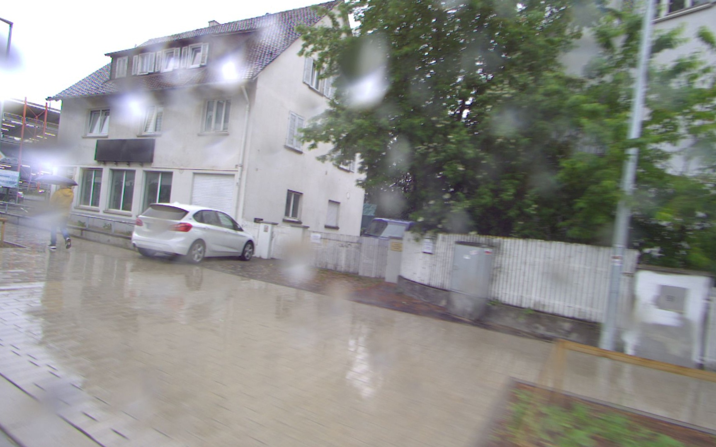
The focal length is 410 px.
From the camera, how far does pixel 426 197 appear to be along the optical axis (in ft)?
31.4

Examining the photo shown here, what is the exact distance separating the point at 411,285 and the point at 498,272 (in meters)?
2.63

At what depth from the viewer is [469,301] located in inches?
307

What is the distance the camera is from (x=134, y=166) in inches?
751

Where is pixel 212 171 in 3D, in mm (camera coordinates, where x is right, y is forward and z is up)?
(-5867, 16531, 2005)

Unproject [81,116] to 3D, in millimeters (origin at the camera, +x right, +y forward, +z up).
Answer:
(-14566, 21604, 5421)

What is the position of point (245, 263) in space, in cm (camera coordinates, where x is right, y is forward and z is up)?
(-360, 1297, -124)

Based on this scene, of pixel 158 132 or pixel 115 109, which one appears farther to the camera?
pixel 115 109

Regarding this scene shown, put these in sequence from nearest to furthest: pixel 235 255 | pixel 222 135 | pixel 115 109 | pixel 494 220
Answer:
pixel 494 220
pixel 235 255
pixel 222 135
pixel 115 109

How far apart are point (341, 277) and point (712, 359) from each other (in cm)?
854

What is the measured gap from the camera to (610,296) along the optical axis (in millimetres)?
6423

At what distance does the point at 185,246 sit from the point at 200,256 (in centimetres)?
77

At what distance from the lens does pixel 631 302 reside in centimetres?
636

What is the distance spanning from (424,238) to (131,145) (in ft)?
51.5

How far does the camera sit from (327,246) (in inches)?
537

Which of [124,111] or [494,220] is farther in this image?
[124,111]

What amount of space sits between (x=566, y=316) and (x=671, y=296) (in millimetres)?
1463

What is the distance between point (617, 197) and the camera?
5981mm

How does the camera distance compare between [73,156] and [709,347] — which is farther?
[73,156]

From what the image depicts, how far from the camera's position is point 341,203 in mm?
21805

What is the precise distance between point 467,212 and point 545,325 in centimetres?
311

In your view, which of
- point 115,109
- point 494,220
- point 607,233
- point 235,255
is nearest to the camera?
point 607,233

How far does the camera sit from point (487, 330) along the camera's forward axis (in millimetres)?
7184
